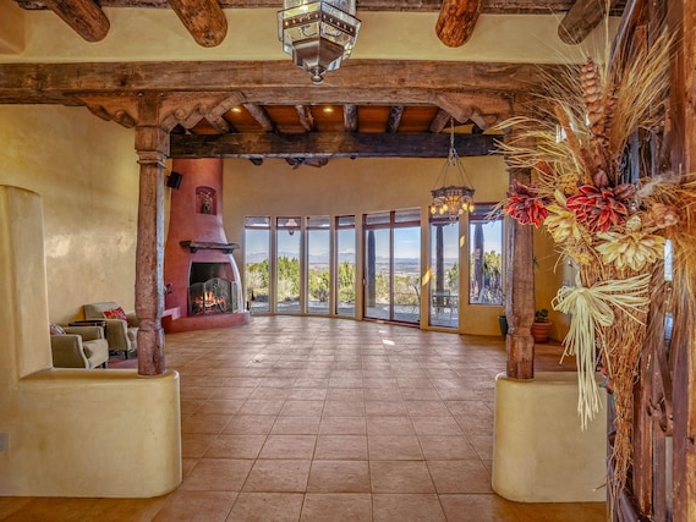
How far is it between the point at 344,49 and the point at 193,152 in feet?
16.3

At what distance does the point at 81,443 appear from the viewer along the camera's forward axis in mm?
2710

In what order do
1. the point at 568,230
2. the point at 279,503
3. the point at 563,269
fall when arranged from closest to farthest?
1. the point at 568,230
2. the point at 279,503
3. the point at 563,269

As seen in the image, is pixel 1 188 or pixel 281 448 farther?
pixel 281 448

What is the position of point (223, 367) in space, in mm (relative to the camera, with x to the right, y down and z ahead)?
(-1796, 1532, 5770)

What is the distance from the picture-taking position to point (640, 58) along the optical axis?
3.61 ft

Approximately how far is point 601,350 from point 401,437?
8.73ft

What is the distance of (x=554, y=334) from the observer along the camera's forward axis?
794 cm

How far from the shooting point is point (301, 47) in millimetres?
1941

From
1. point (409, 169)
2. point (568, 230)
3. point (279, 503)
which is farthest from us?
point (409, 169)

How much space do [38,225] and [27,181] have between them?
9.20 ft

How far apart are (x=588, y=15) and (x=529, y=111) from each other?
0.64 meters

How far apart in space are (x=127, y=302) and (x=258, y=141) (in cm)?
384

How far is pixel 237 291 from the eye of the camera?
31.7ft

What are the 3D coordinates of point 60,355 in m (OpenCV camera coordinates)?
(-3.21, 1.05, 4.48)

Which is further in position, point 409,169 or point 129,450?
point 409,169

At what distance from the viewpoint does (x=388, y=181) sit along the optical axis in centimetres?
989

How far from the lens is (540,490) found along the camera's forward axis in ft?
8.57

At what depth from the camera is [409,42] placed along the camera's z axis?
2.92 m

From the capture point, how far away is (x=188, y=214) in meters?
8.86

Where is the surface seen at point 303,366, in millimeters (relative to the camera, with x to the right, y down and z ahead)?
(-641, 1533, 5835)

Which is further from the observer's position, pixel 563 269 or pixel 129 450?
pixel 563 269

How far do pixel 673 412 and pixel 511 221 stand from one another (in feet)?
5.80
